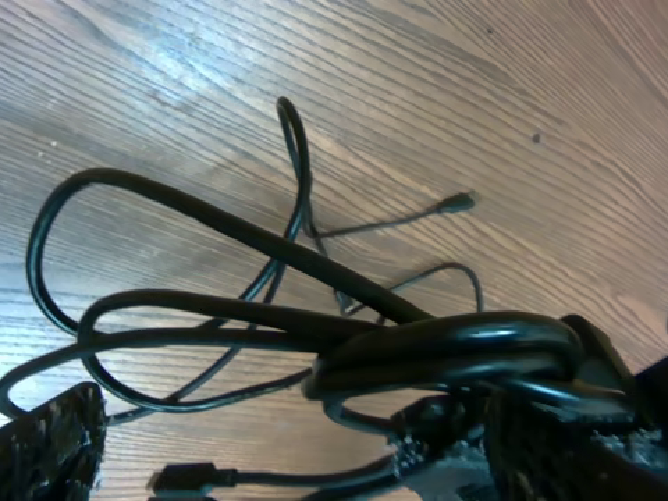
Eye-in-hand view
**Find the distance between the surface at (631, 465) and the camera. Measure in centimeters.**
Depth: 6.7 cm.

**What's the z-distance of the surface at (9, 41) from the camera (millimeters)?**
Depth: 244 mm.

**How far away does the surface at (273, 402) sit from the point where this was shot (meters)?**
0.417 m, roughly.

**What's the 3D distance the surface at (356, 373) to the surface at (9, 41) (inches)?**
My estimate is 11.0 in.

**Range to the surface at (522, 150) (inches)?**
Roughly 17.7 in from the viewpoint.

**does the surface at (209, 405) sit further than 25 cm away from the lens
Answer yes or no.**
yes

